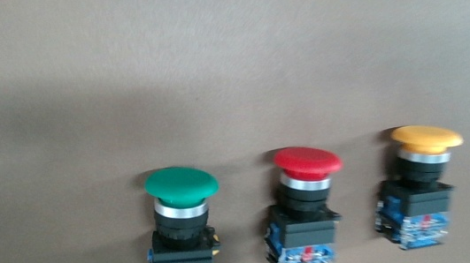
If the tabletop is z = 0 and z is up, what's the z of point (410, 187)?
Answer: 1.9 centimeters
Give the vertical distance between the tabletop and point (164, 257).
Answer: 2.7 centimeters
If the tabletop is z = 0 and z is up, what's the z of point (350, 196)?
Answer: 0.0 centimeters
